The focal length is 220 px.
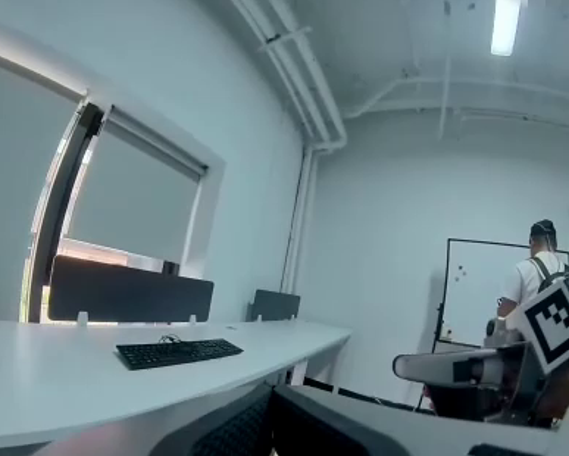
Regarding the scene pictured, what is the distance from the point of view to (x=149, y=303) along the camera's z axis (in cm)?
81.8

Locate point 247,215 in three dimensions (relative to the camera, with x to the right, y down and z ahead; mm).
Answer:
(-259, -93, 1585)

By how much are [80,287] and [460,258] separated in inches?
96.55

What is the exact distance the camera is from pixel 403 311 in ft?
6.20

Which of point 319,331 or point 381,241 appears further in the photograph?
point 381,241

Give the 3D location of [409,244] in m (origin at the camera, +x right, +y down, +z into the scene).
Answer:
(1.228, 0.127, 2.061)

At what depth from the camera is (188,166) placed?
1329 millimetres

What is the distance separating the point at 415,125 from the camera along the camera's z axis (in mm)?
2407

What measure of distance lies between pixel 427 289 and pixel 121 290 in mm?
2332

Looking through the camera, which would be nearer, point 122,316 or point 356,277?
point 122,316

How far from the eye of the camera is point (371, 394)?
1.72 meters

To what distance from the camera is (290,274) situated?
2.10m

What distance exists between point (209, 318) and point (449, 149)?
2.84 metres

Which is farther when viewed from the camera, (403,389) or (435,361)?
(403,389)

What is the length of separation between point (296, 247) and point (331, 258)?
16.34 inches

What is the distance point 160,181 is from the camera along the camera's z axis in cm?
117.1

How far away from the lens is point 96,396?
252mm

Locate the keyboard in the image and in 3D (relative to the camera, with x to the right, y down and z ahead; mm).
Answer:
(180, 352), at (-319, 368, 560)
